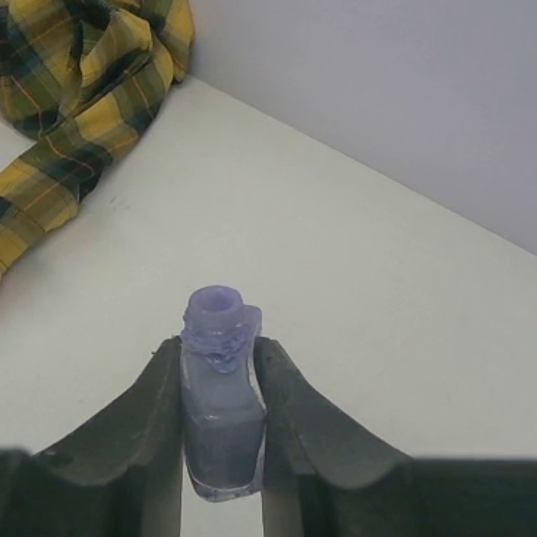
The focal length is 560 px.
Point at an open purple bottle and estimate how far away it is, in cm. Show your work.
Pixel: (222, 405)
Edge pixels: (218, 285), (228, 499)
Apparent size = √((228 − 218)² + (499 − 285)²) = 214 px
Real size ≈ 4.7 cm
Depth = focal length × real size / apparent size = 560 × 4.7 / 214 = 12.3 cm
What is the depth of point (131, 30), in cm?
61.8
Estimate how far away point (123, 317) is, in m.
0.499
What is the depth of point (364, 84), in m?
0.560
